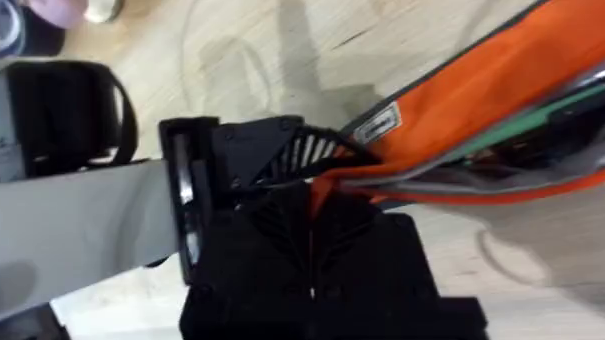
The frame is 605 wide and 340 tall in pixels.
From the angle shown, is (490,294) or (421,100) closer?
(421,100)

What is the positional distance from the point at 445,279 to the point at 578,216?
0.108m

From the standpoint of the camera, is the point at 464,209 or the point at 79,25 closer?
the point at 464,209

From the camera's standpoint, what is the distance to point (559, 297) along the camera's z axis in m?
0.260

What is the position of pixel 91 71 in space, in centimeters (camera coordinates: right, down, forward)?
(-13.3, -6.2, 23.1)

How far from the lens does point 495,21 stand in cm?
24.0

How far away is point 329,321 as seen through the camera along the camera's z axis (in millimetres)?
97

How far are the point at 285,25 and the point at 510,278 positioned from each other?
0.278 m

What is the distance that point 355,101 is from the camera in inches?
12.09

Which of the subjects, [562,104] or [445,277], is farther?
[445,277]

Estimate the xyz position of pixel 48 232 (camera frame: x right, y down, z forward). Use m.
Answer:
(-0.116, 0.029, 0.169)

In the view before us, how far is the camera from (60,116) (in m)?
0.214

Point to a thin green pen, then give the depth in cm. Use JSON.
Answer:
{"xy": [550, 108], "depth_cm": 21.0}

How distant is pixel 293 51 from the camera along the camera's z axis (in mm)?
327

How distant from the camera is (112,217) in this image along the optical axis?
0.192 meters

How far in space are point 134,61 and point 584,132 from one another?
1.490ft

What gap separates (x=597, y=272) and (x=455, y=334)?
0.222 metres

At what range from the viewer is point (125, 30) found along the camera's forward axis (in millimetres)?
444
